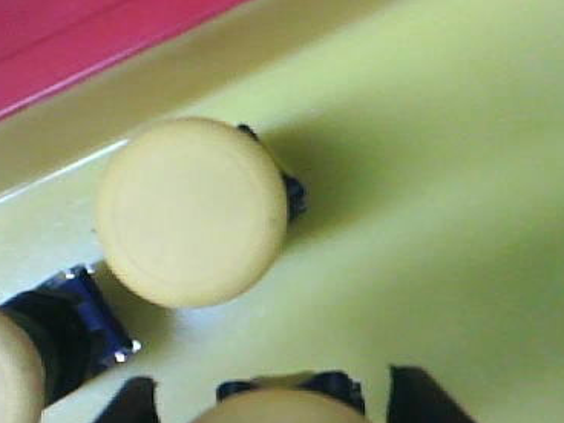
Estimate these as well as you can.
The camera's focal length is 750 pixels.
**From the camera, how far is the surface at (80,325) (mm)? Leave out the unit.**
196

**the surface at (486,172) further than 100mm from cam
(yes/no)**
yes

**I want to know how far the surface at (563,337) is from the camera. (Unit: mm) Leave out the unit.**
220

